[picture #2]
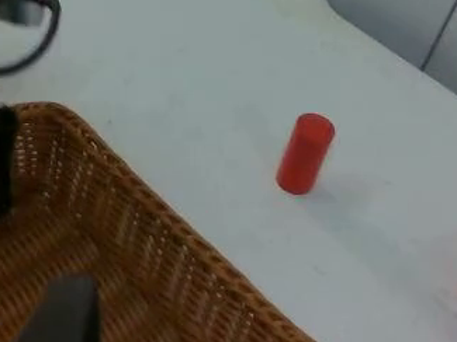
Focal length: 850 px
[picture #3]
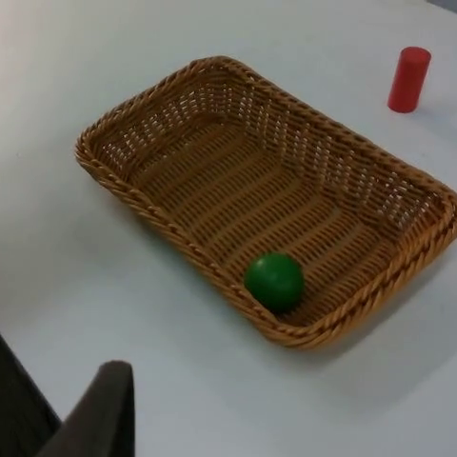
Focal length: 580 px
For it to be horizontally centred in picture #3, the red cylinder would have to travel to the left.
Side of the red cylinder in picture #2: right.
